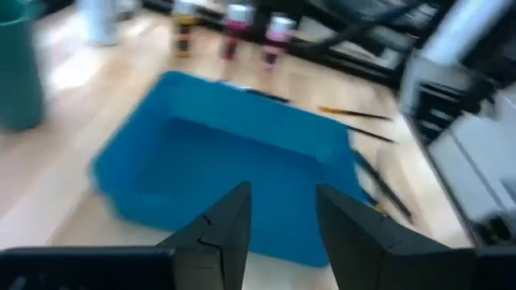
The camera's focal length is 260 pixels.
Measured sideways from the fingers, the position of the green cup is two hundred sixty-one millimetres to the left.
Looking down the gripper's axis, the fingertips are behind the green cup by one hundred seventy-one millimetres.
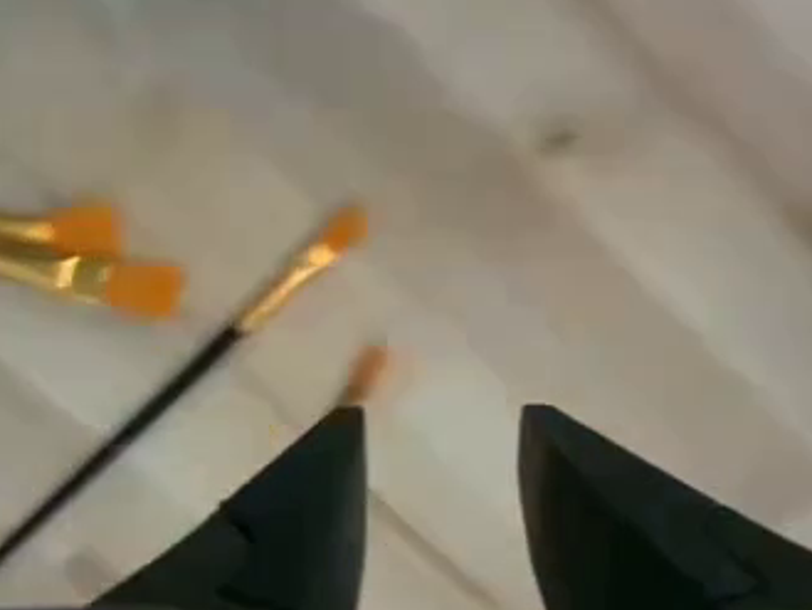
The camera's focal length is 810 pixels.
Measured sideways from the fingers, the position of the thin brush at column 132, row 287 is seventy-five millimetres to the left.
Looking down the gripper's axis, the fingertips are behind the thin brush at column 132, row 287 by ninety-eight millimetres.
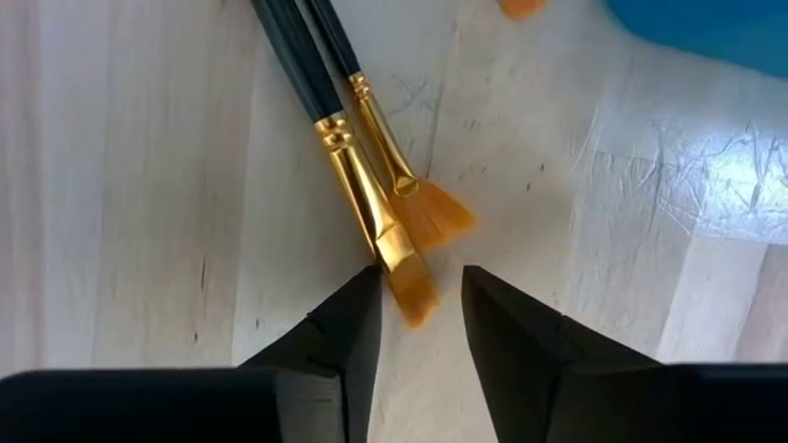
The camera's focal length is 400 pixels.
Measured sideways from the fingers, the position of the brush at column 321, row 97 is twenty-six millimetres to the left.
